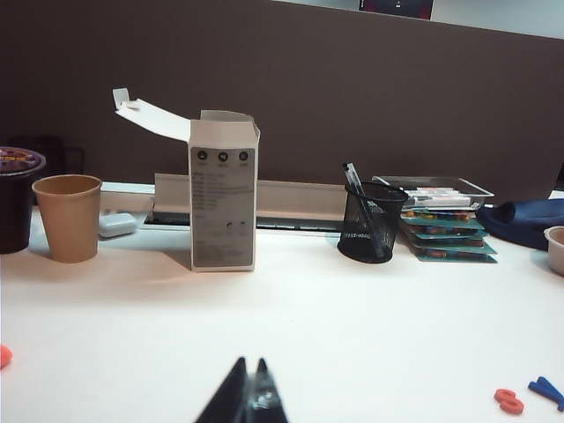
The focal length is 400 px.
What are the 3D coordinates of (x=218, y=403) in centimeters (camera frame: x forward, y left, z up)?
(8.0, 1.4, -3.8)

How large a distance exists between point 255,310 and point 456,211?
40.3 centimetres

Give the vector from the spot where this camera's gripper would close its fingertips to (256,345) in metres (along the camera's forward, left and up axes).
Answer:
(0.295, 0.023, -0.091)

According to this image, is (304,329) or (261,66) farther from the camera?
(261,66)

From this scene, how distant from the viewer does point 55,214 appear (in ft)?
1.521

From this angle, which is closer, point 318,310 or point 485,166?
point 318,310

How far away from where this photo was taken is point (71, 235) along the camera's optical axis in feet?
1.578

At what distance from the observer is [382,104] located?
0.719m

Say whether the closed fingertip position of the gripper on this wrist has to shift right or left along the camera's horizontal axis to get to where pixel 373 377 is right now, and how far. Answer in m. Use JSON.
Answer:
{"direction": "right", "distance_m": 0.085}

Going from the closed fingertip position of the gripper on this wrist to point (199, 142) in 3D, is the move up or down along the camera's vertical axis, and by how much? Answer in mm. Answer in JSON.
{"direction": "up", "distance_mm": 115}

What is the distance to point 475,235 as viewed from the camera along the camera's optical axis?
0.641 meters

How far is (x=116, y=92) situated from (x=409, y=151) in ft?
1.701

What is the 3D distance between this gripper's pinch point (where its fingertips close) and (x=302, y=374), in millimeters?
286

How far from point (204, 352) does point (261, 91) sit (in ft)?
1.518

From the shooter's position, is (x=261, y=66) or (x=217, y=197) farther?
(x=261, y=66)

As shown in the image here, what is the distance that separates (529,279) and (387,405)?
0.365 meters

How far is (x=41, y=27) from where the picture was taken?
61.7 cm

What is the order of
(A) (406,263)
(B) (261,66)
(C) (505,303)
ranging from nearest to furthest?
(C) (505,303), (A) (406,263), (B) (261,66)

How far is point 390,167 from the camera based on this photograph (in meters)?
0.771

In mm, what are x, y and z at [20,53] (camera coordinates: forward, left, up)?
(629, 423, 251)

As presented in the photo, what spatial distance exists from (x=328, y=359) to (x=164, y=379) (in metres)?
0.148

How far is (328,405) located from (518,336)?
0.253 meters

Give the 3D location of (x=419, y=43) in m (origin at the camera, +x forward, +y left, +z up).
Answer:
(0.684, -0.220, 0.287)

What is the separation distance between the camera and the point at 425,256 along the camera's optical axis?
2.016ft

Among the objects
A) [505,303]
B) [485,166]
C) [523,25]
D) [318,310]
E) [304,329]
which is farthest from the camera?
[523,25]

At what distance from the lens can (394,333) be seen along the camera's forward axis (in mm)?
428

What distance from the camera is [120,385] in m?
0.328
